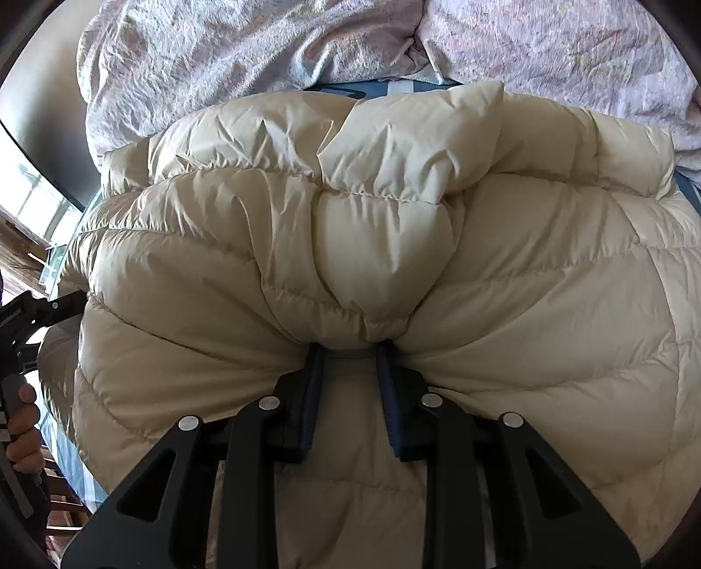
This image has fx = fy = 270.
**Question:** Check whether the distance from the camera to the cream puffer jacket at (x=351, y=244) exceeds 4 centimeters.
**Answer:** yes

